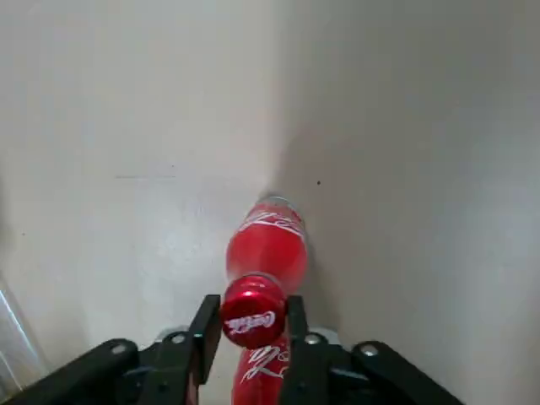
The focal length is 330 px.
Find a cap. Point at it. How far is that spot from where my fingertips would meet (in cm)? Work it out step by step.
Where the fingertips would meet: pixel (254, 313), depth ≈ 15.6 cm
Cap: pixel (254, 301), depth ≈ 13.2 cm
Ahead = object depth − fingertip depth = 13.2 − 15.6 = -2.4 cm
Right of the fingertips ≈ 0.1 cm
Down from the fingertips ≈ -1.3 cm
Straight-line distance = √(ahead² + right² + down²) = √((-2.4)² + 0.1² + (-1.3)²) = 2.7 cm
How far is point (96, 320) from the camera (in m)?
0.342
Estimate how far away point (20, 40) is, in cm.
29.6
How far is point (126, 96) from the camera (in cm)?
30.0
